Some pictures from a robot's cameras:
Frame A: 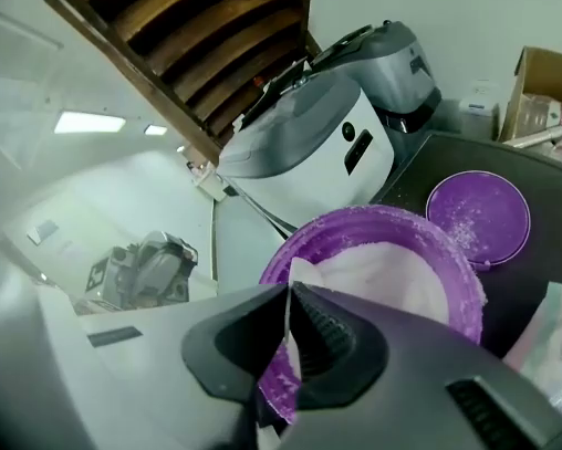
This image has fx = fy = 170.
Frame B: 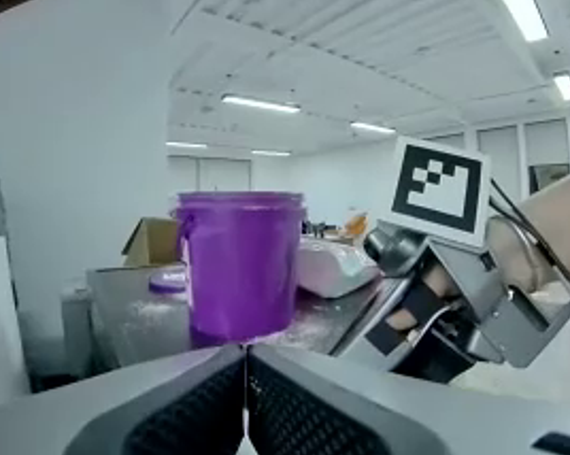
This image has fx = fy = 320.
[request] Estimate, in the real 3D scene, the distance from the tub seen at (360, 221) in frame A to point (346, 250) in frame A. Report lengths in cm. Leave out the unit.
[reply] 4.9
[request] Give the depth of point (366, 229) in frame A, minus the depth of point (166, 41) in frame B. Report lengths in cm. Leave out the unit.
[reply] -147.6
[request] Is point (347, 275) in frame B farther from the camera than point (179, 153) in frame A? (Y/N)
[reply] N.
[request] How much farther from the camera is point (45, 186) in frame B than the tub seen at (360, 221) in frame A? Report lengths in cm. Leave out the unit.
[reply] 115.8
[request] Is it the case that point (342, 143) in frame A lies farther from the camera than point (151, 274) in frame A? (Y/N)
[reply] Y.
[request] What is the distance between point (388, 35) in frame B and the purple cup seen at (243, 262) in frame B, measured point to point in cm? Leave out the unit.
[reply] 331.6
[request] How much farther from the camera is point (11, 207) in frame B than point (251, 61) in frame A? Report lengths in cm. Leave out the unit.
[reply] 20.2
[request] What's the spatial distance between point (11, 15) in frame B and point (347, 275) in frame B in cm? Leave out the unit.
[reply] 183.0
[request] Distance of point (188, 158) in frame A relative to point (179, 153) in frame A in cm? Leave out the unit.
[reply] 33.6
